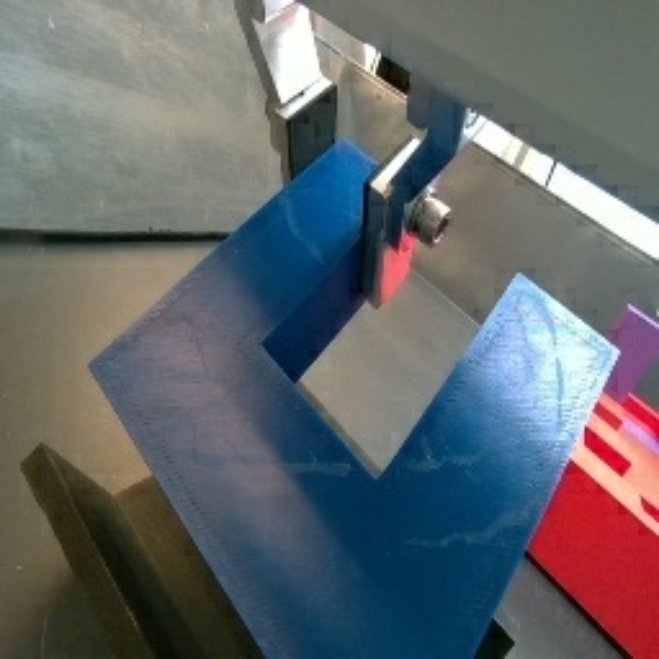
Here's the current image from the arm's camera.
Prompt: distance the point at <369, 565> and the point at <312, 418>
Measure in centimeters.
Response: approximately 2.8 centimeters

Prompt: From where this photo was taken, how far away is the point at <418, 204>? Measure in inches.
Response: approximately 4.5 inches

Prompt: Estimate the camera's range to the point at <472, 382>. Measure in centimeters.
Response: approximately 10.1 centimeters

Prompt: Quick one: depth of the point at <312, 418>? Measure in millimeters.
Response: approximately 98 millimeters

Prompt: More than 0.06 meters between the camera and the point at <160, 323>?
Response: yes

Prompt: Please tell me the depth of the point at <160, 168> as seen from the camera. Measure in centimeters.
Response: approximately 29.8 centimeters

